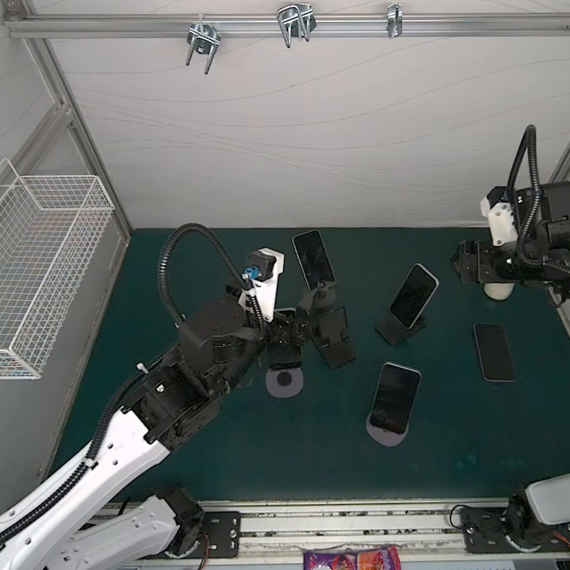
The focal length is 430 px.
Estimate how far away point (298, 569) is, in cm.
72.4
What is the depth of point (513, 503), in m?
0.682
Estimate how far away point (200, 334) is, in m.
0.457
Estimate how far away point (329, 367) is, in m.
0.959
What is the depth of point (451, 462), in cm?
83.1
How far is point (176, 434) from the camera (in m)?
0.469
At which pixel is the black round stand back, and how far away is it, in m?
(322, 300), 1.092 m
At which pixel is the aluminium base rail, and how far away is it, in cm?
(419, 534), 76.9 cm
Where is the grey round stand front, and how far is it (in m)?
(390, 438), 0.854 m
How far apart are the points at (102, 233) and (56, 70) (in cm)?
39.9
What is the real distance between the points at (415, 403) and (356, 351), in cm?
23.1
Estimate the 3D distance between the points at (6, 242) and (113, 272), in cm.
45.4
